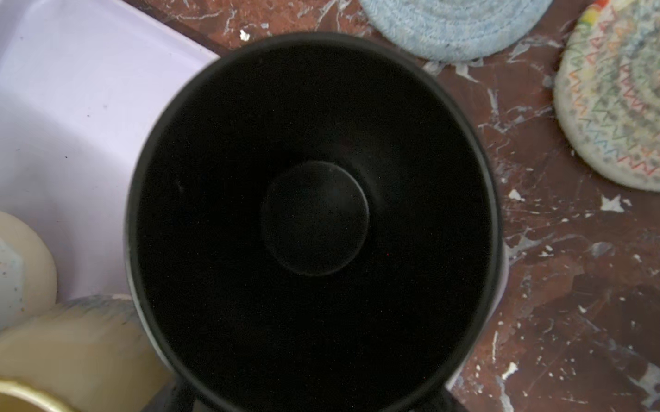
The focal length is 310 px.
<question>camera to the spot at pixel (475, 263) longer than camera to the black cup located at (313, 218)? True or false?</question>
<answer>false</answer>
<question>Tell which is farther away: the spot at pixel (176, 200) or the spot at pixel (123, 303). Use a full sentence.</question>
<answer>Of the pair the spot at pixel (176, 200) and the spot at pixel (123, 303), the one farther out is the spot at pixel (123, 303).</answer>
